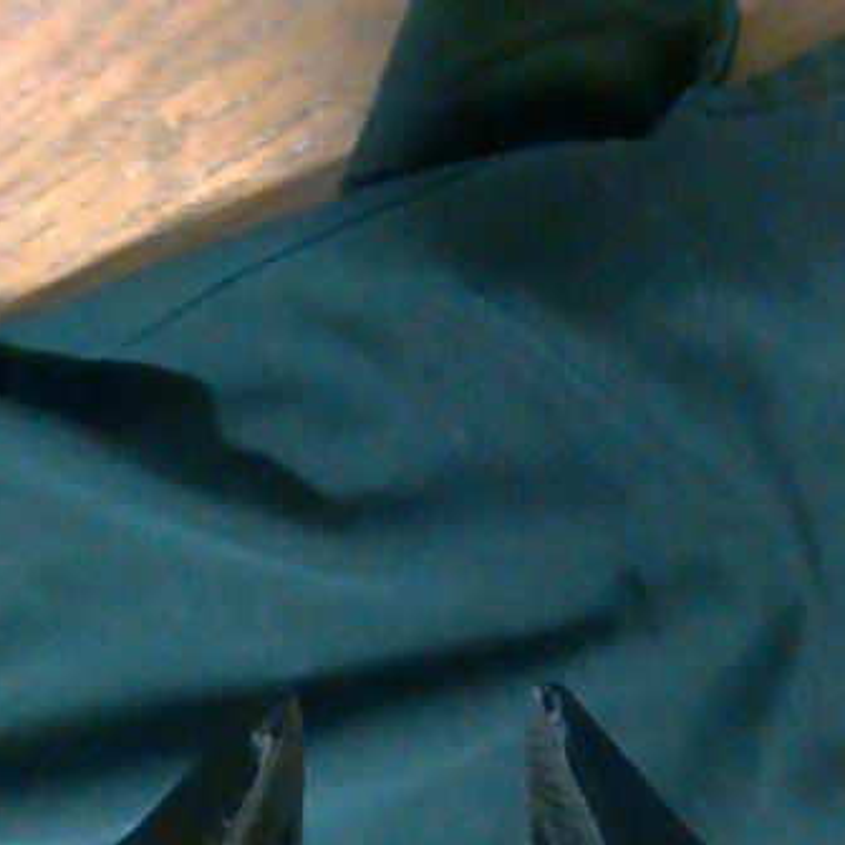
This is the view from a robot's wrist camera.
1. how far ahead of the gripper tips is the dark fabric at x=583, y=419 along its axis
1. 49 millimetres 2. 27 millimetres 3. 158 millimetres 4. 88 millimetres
4
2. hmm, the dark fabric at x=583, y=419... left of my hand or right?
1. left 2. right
2
